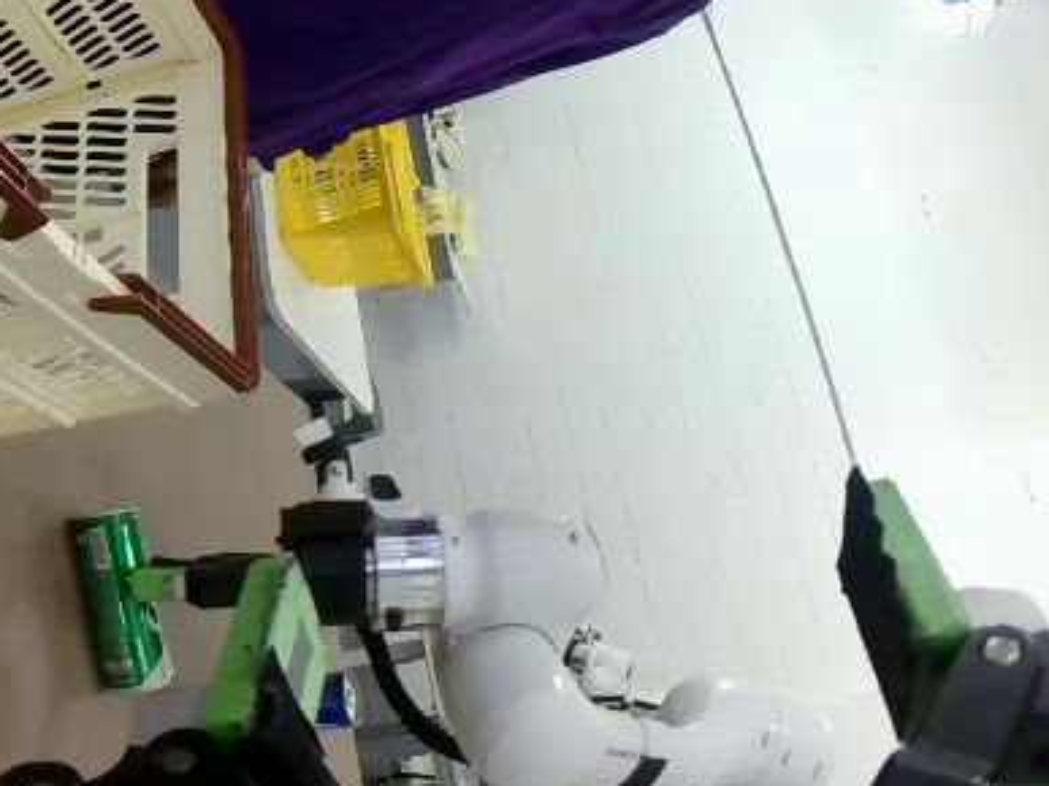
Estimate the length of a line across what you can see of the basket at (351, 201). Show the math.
Real size: about 21.1 cm
Edge pixels: (280, 226), (416, 203)
Apparent size = sqrt((416 - 280)^2 + (226 - 203)^2) = 138 px
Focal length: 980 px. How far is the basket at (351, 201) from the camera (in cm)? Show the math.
Distance from the camera = focal length * real size / apparent size = 980 * 21.1 / 138 = 149.8 cm
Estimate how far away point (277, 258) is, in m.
1.426
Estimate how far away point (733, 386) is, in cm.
450.0
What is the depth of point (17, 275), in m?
0.367
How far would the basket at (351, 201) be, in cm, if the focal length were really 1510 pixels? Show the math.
Distance from the camera = focal length * real size / apparent size = 1510 * 21.1 / 138 = 230.9 cm
